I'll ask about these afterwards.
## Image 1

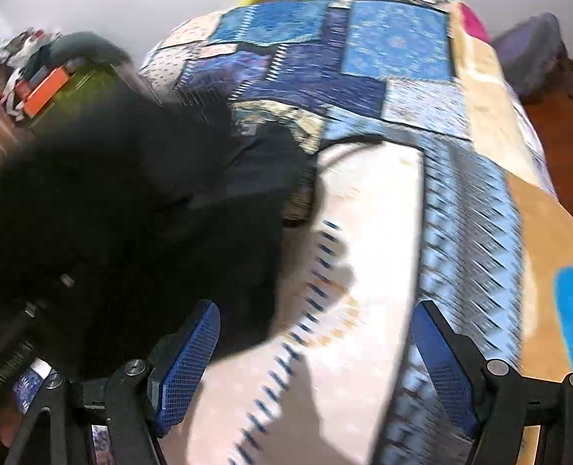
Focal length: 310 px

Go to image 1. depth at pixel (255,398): 15.5 cm.
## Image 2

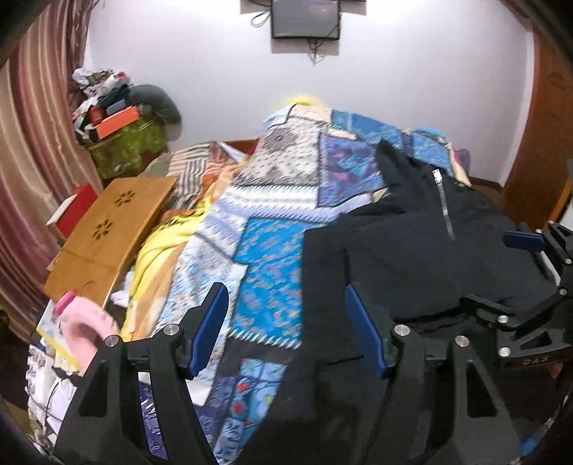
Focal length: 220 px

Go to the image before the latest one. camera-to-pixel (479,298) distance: 16.2 cm.
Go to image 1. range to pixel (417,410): 13.4 cm.
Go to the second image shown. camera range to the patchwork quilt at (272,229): 42.7 cm.
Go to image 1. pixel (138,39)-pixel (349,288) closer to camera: Pixel (349,288).
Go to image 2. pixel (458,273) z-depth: 24.6 cm.
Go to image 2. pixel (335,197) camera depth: 47.4 cm.
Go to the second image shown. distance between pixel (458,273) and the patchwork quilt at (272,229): 34.0 cm.
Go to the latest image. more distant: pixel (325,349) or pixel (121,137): Pixel (121,137).
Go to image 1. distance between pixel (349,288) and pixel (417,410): 8.6 cm.
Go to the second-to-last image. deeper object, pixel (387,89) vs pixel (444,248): Pixel (387,89).
